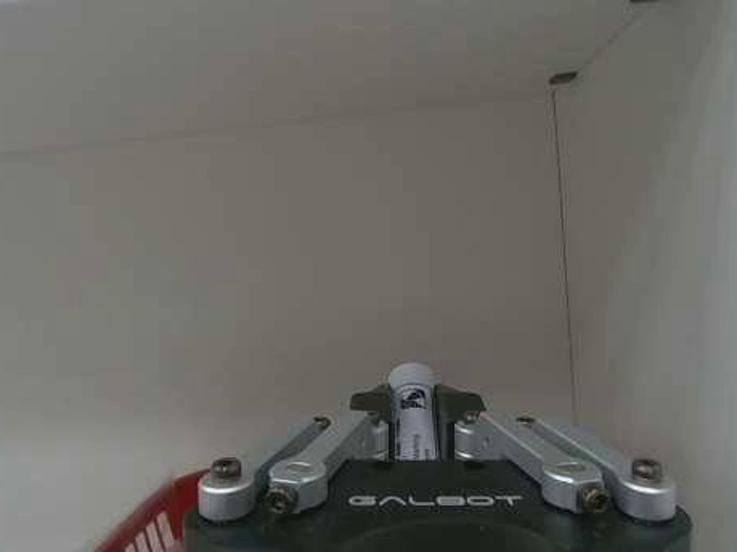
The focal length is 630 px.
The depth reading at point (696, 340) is 188mm.
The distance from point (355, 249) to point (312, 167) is 57mm.
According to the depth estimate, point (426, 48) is 232mm from the camera.
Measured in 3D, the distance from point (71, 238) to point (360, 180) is 191mm.
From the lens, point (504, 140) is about 370mm away.
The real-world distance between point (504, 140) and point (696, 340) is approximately 209mm.
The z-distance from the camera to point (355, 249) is 387mm.
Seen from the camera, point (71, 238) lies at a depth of 406mm.
